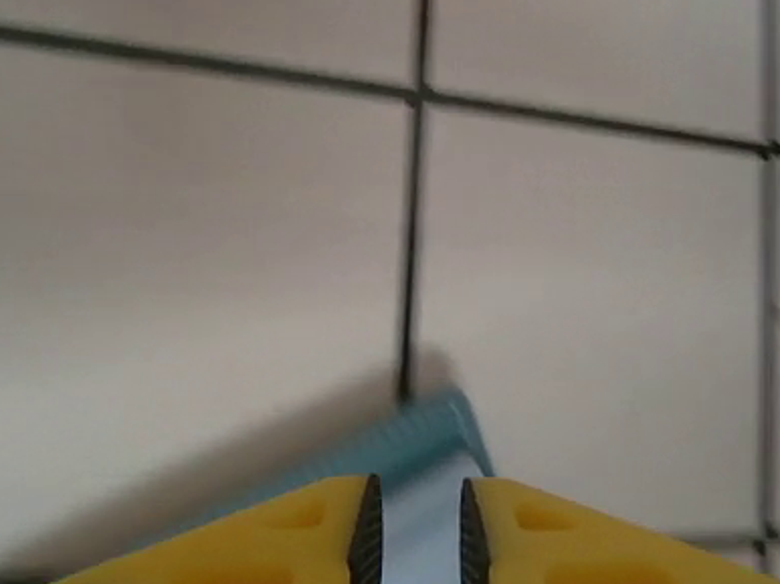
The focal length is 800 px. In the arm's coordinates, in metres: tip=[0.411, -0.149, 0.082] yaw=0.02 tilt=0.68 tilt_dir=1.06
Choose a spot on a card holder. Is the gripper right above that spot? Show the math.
Card holder: at (419, 445)
Spot straight below the gripper: (283, 431)
Error right in the image ≈ 0.027 m
Error up in the image ≈ -0.004 m
Image right, in the arm's axes = (cos(yaw), sin(yaw)) = (cos(0.02), sin(0.02)) = (1.000, 0.020)
Image up, in the arm's axes = (-sin(yaw), cos(yaw)) = (-0.020, 1.000)
Move = error right · image right + error up · image up = 0.027 · (1.000, 0.020) + (-0.004) · (-0.020, 1.000) = (0.027, -0.003) m
Target = tip + move = (0.411, -0.149) + (0.027, -0.003) = (0.438, -0.152) m
Distance to move = √(0.027² + (-0.003)²) = 0.027 m
Lined up (within 0.02 m)? 0.027 ≥ 0.02, so no
